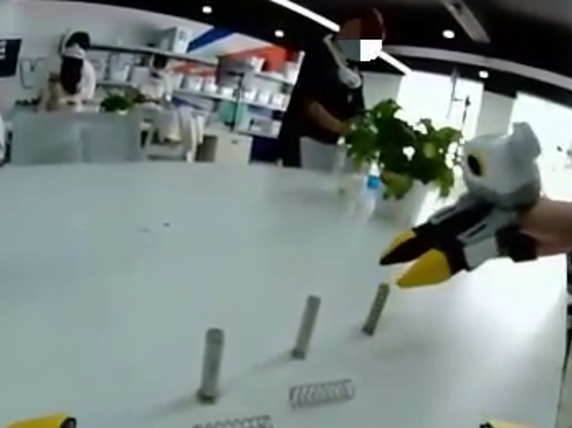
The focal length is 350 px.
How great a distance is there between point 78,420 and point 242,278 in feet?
0.883

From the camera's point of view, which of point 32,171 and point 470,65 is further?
point 470,65

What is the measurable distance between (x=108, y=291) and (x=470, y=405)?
37.1cm

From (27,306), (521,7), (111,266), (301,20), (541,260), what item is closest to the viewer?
(27,306)

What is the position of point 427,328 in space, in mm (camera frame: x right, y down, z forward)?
(170, 132, 378)

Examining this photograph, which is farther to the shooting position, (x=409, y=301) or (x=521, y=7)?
(x=521, y=7)

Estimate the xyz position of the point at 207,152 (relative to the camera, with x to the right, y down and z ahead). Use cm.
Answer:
(-70.4, -56.2, 308.6)

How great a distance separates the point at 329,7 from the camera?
14.874ft

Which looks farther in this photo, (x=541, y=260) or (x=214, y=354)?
(x=541, y=260)

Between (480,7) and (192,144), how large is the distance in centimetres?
372.0

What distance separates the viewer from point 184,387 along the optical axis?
8.78 inches

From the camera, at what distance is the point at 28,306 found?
0.847 feet

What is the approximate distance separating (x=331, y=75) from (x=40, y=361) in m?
1.532

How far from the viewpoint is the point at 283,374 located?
26.1cm

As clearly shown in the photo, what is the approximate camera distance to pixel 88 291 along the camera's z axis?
311 millimetres

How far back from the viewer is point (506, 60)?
3872 millimetres

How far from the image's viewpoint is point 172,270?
39.9cm

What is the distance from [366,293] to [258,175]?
0.804m

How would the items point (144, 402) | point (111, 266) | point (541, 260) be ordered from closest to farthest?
point (144, 402)
point (111, 266)
point (541, 260)

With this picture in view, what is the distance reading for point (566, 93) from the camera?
11.898 feet

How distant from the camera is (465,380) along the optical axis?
28.4 centimetres

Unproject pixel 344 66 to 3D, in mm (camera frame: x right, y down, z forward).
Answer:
(260, -672, 1476)

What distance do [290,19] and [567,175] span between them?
4.747m
